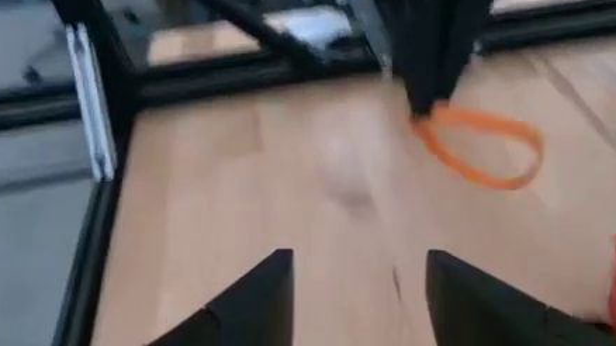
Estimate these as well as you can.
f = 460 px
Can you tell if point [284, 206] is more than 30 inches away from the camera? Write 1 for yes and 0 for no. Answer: 0
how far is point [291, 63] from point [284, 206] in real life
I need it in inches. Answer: Roughly 8.1 inches.
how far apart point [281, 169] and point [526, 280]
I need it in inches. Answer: Roughly 9.3 inches.
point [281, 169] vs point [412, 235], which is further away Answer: Point [281, 169].
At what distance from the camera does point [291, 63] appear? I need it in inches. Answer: Roughly 21.5 inches.
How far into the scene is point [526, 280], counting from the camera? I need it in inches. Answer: Roughly 13.1 inches.
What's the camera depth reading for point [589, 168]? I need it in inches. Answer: Roughly 16.1 inches.
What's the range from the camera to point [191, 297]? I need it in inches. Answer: Roughly 14.0 inches.
